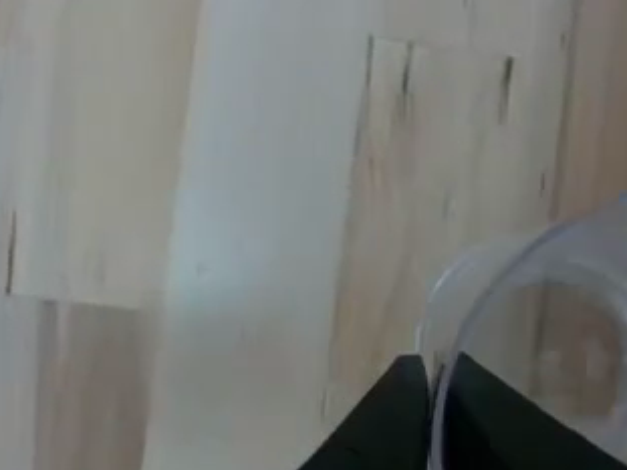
Operator: Compared with the point at column 267, row 307, is the point at column 446, row 468 farther from the camera?
Robot: No
Operator: Compared with the point at column 466, row 430, is the point at column 456, row 99 farther from the camera?
Robot: Yes
Operator: Compared with the point at column 31, row 101, is the point at column 357, row 444 farther from the camera?
Robot: No
